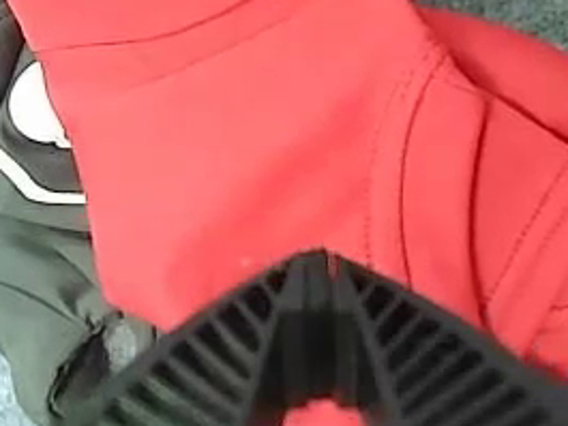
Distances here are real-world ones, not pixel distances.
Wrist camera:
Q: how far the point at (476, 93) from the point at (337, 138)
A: 37 millimetres
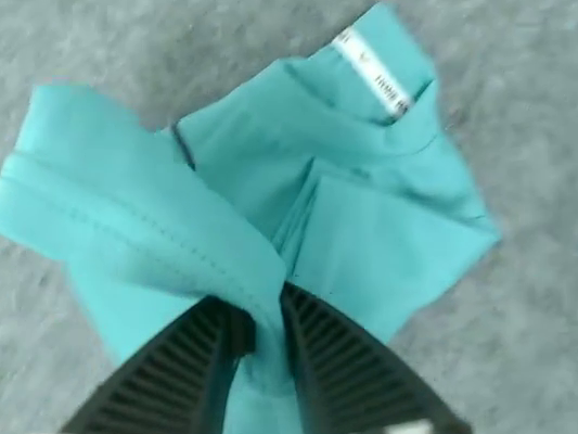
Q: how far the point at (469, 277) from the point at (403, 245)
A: 44 millimetres
